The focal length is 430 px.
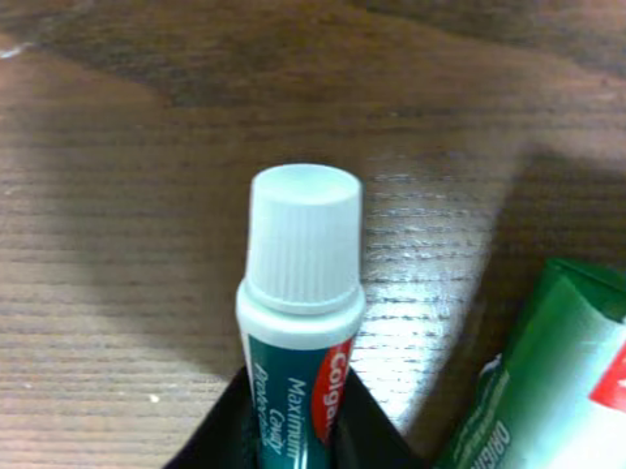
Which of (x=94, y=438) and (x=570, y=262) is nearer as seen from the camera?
(x=570, y=262)

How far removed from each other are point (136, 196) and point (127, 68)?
2.2cm

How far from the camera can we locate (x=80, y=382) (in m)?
0.096

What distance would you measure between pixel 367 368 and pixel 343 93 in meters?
0.060

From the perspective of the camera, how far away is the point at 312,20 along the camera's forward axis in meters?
0.065

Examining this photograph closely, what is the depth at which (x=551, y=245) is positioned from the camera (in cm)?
8.4

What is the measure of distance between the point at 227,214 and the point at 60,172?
0.031 meters

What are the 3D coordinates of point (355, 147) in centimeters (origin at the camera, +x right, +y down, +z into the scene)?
(0.7, -1.5, 7.4)

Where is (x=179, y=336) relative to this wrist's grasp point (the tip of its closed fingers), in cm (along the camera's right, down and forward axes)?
(-2.2, -1.1, -0.4)

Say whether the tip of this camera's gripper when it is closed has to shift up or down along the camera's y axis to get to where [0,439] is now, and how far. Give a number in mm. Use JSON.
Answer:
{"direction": "down", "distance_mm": 20}

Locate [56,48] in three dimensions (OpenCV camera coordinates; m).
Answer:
(-0.041, -0.030, 0.065)

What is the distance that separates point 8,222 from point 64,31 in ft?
0.125

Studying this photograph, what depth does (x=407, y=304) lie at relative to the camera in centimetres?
8.9

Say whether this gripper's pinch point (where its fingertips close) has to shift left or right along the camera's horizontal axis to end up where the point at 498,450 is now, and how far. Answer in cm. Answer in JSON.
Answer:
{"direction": "right", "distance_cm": 4.2}

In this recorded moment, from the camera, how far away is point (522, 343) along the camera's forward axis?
3.12 inches

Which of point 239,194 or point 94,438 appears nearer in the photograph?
point 239,194

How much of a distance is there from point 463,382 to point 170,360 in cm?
6.7

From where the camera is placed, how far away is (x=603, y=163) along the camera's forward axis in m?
0.077

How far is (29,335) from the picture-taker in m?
0.090

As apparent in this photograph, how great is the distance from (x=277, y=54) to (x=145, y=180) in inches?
1.27

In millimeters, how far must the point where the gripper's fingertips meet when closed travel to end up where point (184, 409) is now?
27

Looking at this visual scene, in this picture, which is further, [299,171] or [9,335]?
[9,335]

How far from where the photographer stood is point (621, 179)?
0.078 metres

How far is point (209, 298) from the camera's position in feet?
0.285

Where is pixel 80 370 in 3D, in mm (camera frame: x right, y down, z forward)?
(-54, 32, 95)
